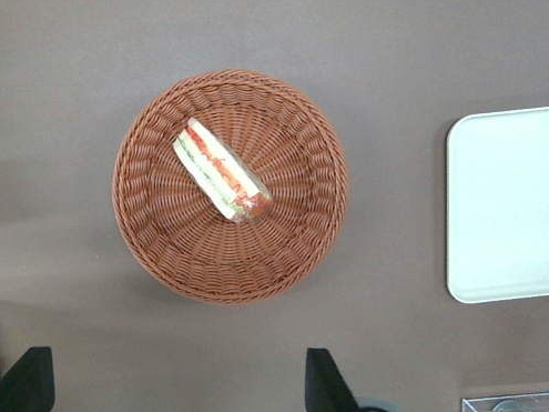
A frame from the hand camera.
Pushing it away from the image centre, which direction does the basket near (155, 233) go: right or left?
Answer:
Left
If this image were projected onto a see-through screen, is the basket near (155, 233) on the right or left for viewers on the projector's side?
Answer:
Left
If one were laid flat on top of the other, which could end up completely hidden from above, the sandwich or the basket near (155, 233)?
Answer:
The sandwich
